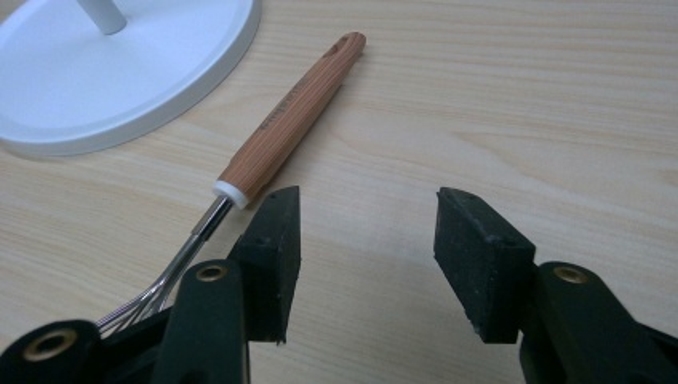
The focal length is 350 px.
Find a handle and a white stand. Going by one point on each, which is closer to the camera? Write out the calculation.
Handle: at (258, 160), depth ≈ 16.0 cm
White stand: at (103, 77), depth ≈ 22.3 cm
Depths: 16.0 < 22.3
Closer: handle
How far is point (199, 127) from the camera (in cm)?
20.2
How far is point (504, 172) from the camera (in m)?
0.16
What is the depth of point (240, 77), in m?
0.22
